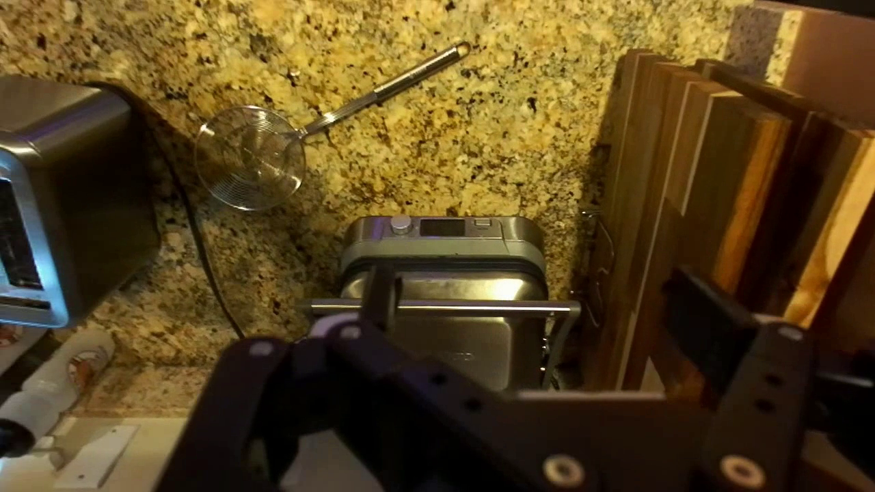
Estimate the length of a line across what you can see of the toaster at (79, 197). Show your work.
Real size ~ 30.0 cm
Opposite edges: (79, 86), (79, 320)
Apparent size = 320 - 86 = 234 px
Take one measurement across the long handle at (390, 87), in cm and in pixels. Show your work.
Real size ~ 26.0 cm
Opposite edges: (300, 136), (469, 45)
Apparent size = sqrt((469 - 300)**2 + (136 - 45)**2) = 192 px
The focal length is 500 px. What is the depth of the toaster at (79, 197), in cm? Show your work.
Depth = focal length * real size / apparent size = 500 * 30.0 / 234 = 64.1 cm
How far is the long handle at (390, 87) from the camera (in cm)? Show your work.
Depth = focal length * real size / apparent size = 500 * 26.0 / 192 = 67.7 cm
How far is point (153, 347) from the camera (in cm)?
91.4
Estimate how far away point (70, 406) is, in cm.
80.2
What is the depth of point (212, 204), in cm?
76.2
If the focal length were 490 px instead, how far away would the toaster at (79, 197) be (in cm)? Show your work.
Depth = focal length * real size / apparent size = 490 * 30.0 / 234 = 62.8 cm
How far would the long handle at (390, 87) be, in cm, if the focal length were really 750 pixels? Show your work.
Depth = focal length * real size / apparent size = 750 * 26.0 / 192 = 101.6 cm
